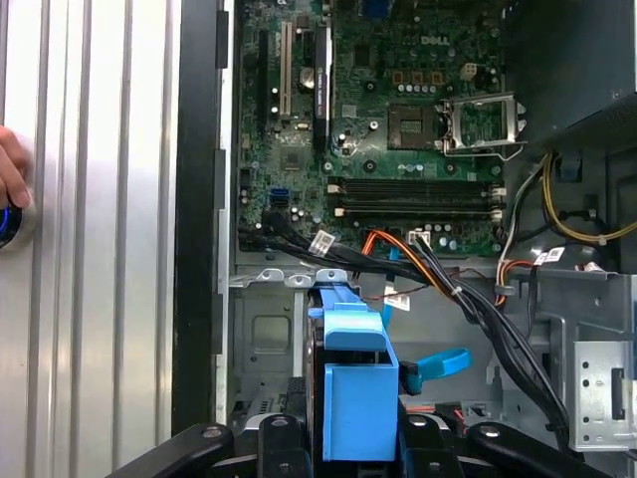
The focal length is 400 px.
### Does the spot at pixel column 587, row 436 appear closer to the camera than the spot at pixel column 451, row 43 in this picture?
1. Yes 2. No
1

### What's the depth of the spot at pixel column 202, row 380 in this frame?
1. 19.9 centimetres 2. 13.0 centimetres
1

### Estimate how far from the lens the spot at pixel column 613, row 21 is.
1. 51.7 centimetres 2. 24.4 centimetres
2

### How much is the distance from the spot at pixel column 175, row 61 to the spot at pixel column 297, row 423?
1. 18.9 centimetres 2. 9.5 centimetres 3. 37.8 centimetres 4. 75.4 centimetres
3

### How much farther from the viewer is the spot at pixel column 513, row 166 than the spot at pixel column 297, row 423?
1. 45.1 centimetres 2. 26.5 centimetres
2

